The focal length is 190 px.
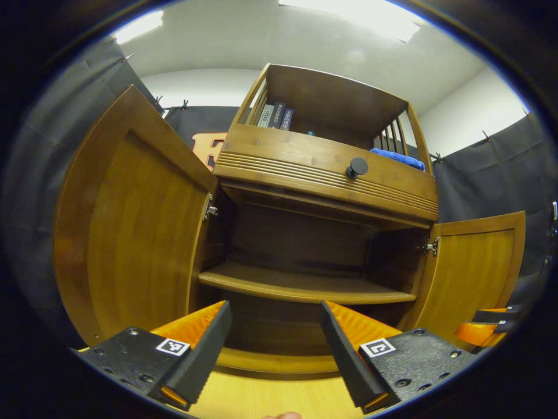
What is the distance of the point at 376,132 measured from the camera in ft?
2.375

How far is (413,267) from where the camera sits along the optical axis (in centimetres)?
36.6

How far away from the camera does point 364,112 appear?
0.614m

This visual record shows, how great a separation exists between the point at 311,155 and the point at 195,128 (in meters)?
0.949

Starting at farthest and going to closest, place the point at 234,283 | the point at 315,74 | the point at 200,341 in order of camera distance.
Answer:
the point at 315,74 > the point at 234,283 > the point at 200,341

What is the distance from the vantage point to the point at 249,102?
42.8 cm

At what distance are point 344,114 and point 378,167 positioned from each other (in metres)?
0.487

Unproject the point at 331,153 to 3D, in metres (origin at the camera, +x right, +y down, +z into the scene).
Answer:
(0.104, -0.127, 0.346)

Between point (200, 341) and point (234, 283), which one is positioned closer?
point (200, 341)

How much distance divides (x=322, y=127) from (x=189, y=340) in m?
0.865

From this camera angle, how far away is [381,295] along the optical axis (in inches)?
14.10

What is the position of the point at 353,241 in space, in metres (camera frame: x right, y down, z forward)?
(0.274, 0.133, 0.634)

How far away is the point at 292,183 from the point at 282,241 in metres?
0.323

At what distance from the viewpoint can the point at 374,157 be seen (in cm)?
34.7

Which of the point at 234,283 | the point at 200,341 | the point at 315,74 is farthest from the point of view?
the point at 315,74

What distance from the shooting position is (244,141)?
1.140 feet

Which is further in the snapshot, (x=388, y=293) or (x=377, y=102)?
(x=377, y=102)

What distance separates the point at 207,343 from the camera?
71mm

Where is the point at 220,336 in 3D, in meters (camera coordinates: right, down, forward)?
(-0.040, 0.096, 0.093)

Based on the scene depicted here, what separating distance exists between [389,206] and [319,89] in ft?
1.815

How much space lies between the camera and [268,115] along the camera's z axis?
1.964ft

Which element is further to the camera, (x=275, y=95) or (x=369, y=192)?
(x=275, y=95)
